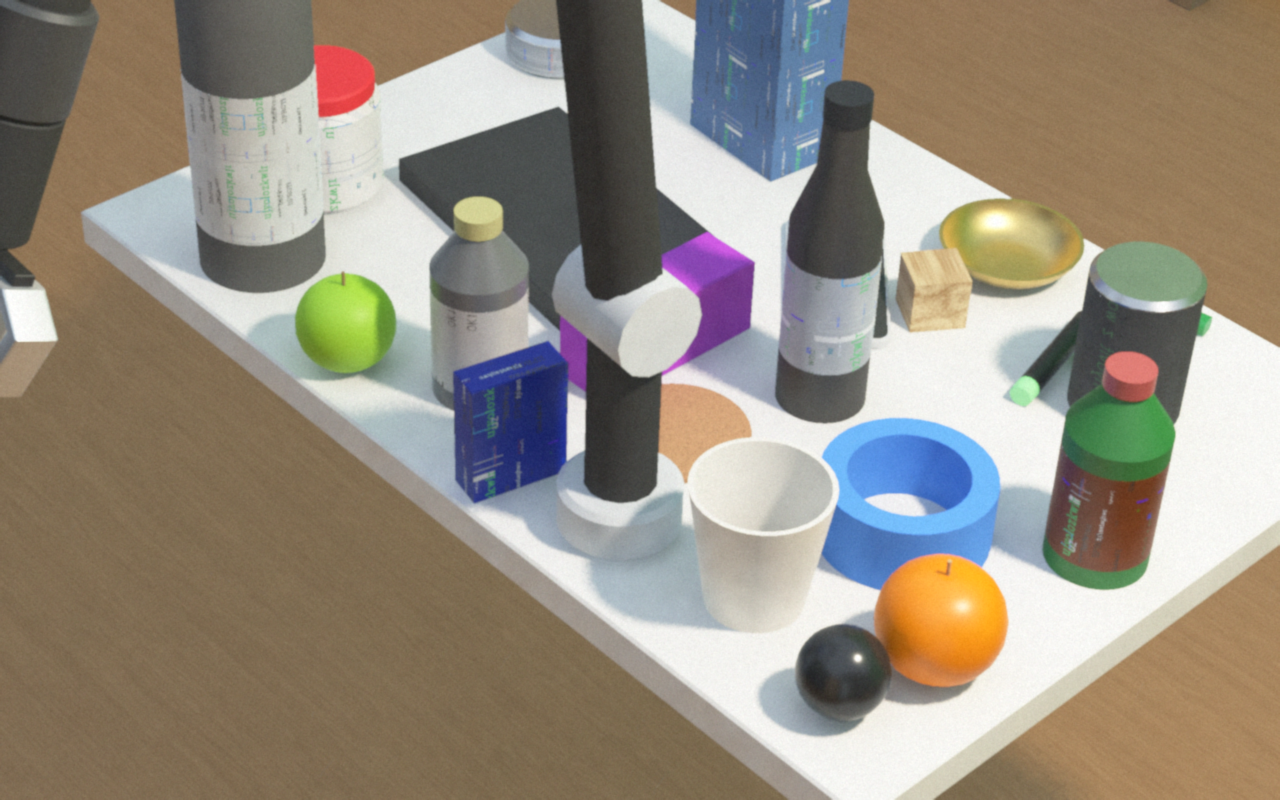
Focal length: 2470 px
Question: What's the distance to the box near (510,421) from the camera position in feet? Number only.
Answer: 4.9

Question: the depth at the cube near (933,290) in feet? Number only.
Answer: 5.5

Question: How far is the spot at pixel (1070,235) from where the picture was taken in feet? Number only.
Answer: 5.7

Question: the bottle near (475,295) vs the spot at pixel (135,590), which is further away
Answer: spot at pixel (135,590)

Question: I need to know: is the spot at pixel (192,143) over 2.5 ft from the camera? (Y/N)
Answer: Y

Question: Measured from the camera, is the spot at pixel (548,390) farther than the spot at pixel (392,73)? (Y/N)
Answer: N

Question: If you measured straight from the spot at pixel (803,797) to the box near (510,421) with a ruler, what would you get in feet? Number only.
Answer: 1.0

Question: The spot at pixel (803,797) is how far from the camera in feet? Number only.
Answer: 4.5

